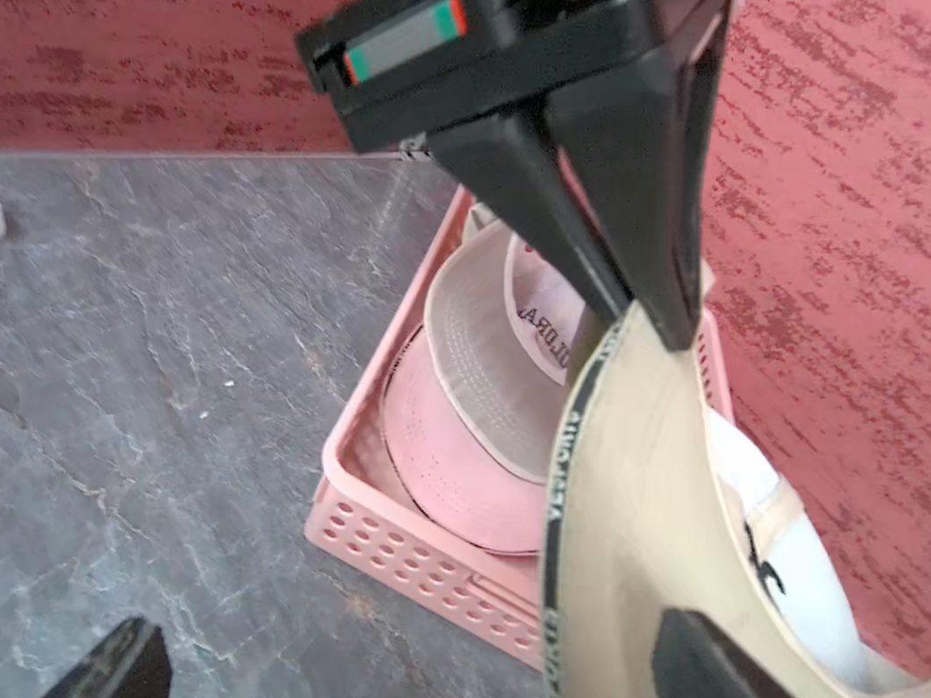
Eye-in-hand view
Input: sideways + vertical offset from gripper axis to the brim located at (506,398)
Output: 2.7 inches right and 5.8 inches down
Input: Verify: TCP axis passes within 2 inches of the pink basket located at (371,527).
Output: No
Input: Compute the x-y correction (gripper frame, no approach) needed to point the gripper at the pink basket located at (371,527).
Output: 0.8 inches left and 5.6 inches down
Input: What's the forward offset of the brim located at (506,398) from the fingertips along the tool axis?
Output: 11.2 inches
